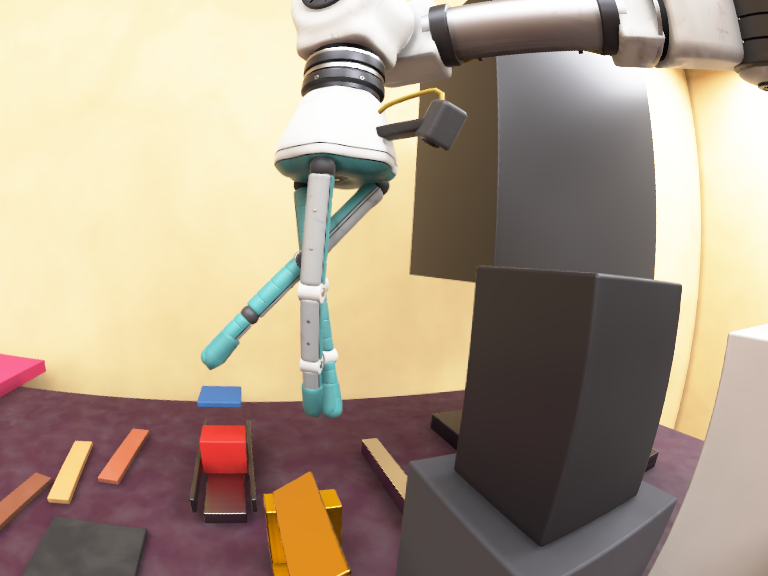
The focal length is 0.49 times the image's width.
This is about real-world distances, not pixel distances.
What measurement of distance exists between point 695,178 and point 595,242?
210.0 centimetres

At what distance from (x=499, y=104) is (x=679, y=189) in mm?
1954

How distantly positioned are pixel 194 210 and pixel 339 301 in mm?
450

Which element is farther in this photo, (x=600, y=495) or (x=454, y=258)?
(x=454, y=258)

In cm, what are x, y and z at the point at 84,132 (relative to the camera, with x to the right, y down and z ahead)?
(-79.1, -41.1, 70.0)

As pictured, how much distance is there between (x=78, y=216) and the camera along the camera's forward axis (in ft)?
2.37

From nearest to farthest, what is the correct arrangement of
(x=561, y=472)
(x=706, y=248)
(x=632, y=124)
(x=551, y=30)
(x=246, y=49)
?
(x=561, y=472) < (x=551, y=30) < (x=632, y=124) < (x=246, y=49) < (x=706, y=248)

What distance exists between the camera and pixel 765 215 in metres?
1.30

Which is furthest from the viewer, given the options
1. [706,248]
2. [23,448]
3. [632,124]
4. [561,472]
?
[706,248]

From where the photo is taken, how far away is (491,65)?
45.3 centimetres

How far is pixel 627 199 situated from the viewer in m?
0.56

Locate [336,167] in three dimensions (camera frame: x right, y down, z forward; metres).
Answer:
(-0.029, -0.073, 0.216)

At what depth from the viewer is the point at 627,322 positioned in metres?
0.13

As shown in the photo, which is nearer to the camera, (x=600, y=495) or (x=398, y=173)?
(x=600, y=495)

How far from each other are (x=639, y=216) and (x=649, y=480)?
18.31 inches

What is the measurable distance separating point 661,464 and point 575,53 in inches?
28.36

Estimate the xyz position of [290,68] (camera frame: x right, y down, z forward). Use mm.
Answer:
(-257, -604, 882)

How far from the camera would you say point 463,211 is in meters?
0.53

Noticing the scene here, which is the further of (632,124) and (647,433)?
(632,124)

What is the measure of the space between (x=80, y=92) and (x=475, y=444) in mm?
1178

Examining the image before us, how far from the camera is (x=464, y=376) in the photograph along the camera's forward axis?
1.15 m

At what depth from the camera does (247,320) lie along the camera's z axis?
22.5cm

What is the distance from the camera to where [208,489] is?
37.3 centimetres
